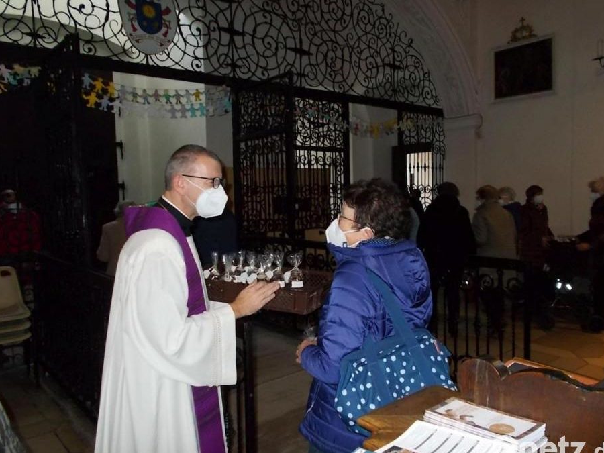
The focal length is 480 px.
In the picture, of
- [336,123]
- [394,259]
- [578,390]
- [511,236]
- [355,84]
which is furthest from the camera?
[355,84]

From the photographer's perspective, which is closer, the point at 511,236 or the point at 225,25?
the point at 511,236

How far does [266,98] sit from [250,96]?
11.7 inches

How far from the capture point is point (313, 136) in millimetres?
7627

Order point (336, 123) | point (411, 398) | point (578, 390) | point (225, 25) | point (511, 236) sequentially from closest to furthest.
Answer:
point (578, 390), point (411, 398), point (511, 236), point (336, 123), point (225, 25)

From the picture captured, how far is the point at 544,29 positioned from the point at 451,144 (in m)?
2.25

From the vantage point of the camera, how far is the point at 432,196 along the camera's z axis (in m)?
9.25

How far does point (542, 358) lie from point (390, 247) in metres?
3.88

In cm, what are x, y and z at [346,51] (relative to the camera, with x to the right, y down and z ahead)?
(84, -329, 903)

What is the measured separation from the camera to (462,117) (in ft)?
27.3

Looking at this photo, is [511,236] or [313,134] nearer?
[511,236]

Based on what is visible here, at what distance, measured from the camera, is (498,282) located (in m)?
3.67

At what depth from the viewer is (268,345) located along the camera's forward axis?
17.1ft

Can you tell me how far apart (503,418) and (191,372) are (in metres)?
1.14

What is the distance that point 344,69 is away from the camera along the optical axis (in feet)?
29.7

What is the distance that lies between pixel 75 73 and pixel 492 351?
14.8 ft

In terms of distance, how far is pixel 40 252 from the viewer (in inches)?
175

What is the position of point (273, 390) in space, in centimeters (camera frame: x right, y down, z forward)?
(-24, 137, 402)

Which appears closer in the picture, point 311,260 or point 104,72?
point 311,260

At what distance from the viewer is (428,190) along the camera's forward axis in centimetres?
914

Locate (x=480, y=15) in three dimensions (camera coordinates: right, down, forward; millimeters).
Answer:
(3058, -3614, 8188)

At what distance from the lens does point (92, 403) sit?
11.4 feet

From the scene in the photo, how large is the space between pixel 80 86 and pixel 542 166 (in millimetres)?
6685
